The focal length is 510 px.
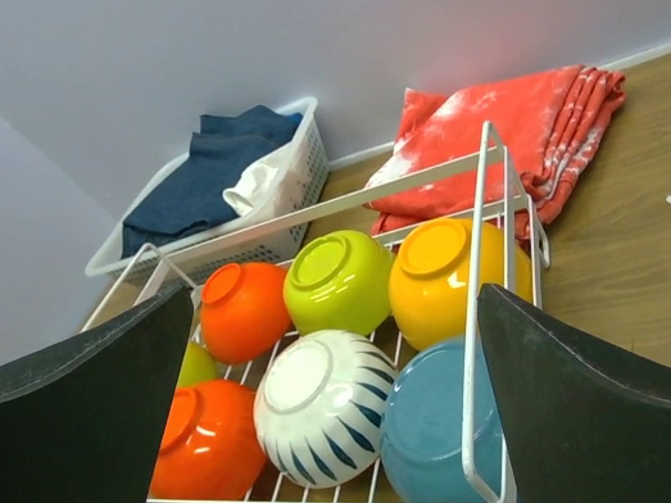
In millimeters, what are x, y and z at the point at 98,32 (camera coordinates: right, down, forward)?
(-342, -315, 719)

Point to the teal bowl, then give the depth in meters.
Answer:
(438, 427), 0.266 meters

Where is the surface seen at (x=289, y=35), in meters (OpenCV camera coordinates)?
(-0.060, -0.283, 0.648)

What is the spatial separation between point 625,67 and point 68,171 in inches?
36.60

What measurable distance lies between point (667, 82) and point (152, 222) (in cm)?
62.6

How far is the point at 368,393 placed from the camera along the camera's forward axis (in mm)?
329

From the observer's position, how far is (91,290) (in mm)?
959

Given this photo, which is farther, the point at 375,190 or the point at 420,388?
the point at 375,190

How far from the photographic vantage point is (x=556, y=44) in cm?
57.0

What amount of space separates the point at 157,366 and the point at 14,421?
5.1 centimetres

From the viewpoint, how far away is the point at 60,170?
0.957 m

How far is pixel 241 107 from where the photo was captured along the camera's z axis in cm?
75.3

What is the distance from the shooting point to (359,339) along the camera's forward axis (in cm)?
36.2

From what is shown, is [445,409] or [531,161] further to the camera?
[531,161]

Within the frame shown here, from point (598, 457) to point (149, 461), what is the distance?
0.097 meters

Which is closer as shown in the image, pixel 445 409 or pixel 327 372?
pixel 445 409

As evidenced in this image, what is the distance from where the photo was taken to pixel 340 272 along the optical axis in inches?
16.10

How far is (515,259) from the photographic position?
1.078 feet
